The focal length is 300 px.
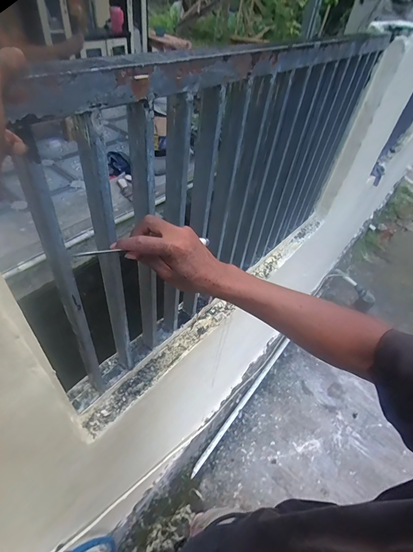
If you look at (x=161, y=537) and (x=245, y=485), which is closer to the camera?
(x=161, y=537)

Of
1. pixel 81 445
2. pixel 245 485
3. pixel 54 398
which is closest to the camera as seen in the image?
pixel 54 398

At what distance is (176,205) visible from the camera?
477mm

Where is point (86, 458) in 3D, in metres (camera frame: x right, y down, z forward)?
(-0.221, 0.335, 0.571)

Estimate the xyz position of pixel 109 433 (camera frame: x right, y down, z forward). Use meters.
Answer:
(-0.194, 0.312, 0.617)

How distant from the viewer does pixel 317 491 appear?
1.69 m

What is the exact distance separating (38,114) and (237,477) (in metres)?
1.89

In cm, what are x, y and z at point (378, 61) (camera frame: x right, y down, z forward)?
(47.6, -59.6, 81.3)

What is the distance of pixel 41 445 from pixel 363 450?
2029 millimetres

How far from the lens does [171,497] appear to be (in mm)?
1524

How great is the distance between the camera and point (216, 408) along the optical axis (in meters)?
1.52

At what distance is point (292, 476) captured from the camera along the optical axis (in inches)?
67.69

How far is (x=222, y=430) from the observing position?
177.5 centimetres

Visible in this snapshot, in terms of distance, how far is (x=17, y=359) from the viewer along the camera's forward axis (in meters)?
0.31

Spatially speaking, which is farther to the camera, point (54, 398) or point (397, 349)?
point (54, 398)

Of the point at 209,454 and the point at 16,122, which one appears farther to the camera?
the point at 209,454

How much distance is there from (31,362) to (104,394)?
33.9 cm

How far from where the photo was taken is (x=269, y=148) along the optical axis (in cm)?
59.7

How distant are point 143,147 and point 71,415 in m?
0.48

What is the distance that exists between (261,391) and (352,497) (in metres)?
0.70

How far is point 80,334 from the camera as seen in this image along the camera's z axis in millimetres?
470

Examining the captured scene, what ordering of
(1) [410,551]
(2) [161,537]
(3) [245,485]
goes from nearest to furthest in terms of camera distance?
1. (1) [410,551]
2. (2) [161,537]
3. (3) [245,485]

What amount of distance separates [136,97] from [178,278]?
209 mm
